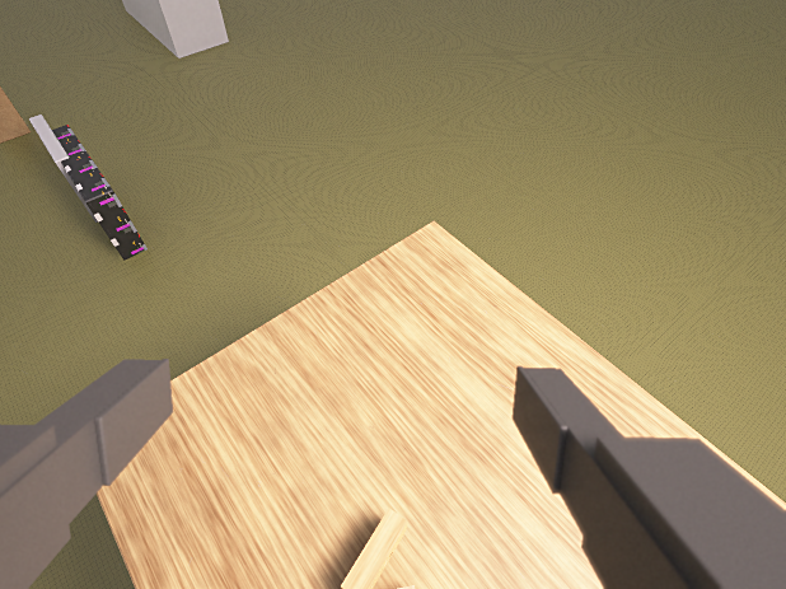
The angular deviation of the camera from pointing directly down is 37 degrees.
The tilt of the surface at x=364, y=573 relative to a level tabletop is 0 degrees.
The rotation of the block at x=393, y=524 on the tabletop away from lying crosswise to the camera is 57 degrees.
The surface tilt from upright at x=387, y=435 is 90 degrees.
